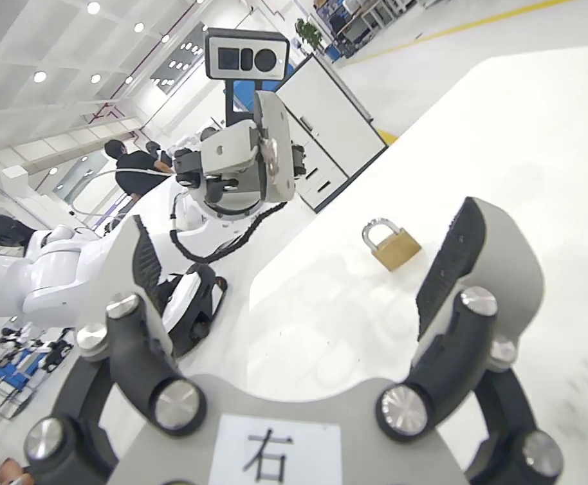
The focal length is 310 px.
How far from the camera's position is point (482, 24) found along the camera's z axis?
2525 mm

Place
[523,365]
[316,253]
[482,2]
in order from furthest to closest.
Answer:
[482,2] > [316,253] > [523,365]

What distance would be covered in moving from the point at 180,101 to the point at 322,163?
15.375 feet

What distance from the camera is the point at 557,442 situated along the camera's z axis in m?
0.168

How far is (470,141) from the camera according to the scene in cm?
38.4

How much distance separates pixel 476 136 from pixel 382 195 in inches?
5.60

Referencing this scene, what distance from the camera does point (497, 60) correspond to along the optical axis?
1.470ft

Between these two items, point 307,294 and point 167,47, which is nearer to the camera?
point 307,294

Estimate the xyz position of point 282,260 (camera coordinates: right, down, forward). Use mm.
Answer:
(-18, 31, 582)

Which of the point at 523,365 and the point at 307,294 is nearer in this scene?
the point at 523,365

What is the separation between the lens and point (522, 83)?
374mm

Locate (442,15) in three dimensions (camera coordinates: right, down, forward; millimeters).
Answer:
(2014, -3005, 3685)

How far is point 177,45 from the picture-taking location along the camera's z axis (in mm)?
5381

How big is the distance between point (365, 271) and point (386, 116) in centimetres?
283.3

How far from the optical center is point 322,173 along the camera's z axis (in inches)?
84.36

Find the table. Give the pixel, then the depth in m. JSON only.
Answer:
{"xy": [571, 130], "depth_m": 0.277}

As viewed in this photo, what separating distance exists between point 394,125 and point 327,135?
2.844ft

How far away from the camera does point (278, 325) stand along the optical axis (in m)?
0.453
